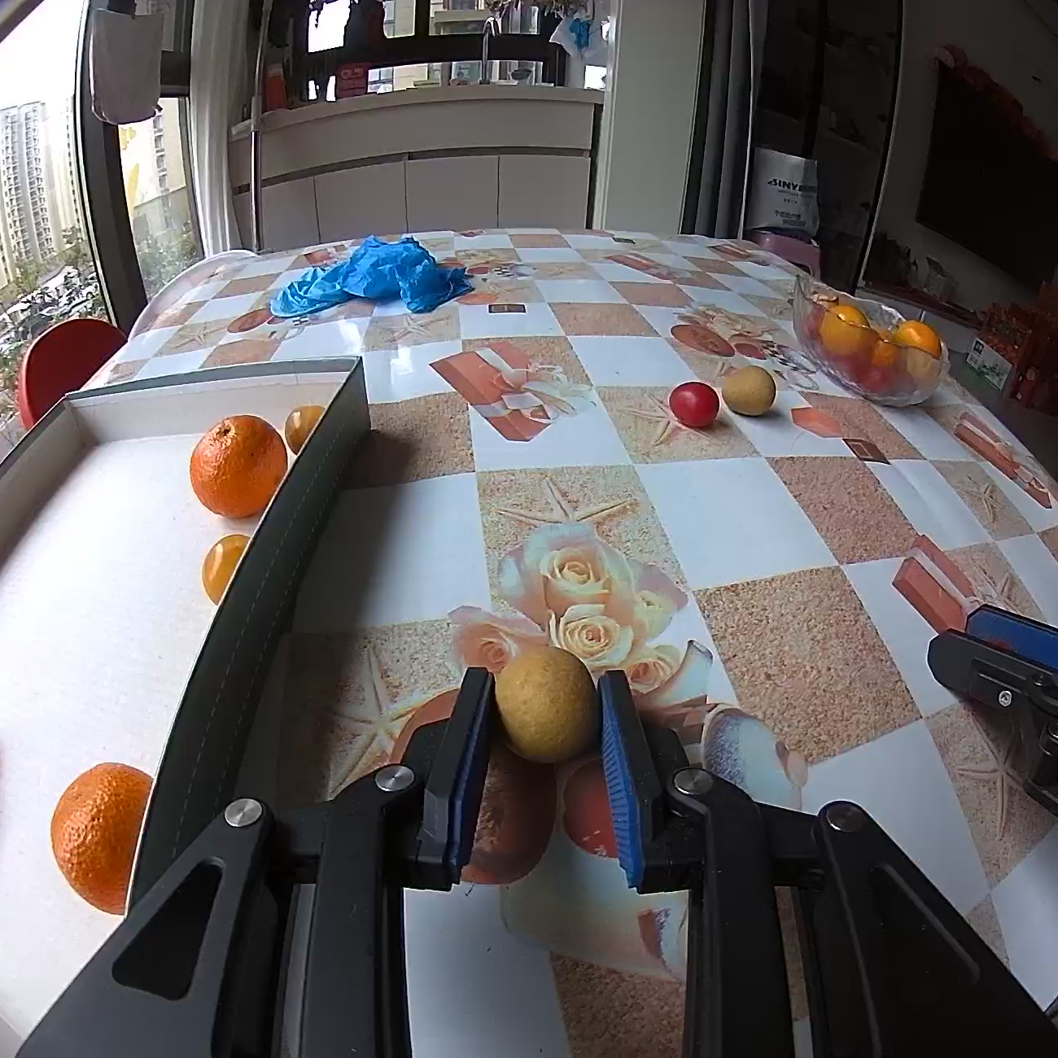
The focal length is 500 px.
[request] To be at the red tomato at pixel (693,402), must the tan round fruit at pixel (548,706) go farther from the camera or closer to it?
[reply] Farther
[request] Starting at the red tomato at pixel (693,402) in the picture, would you move down or up to reach the tan round fruit at pixel (548,706)?
[reply] Down
[request] Is the tan round fruit at pixel (548,706) narrow enough to fit between gripper fingers opened all the way to 0.053m? (yes/no)
[reply] Yes
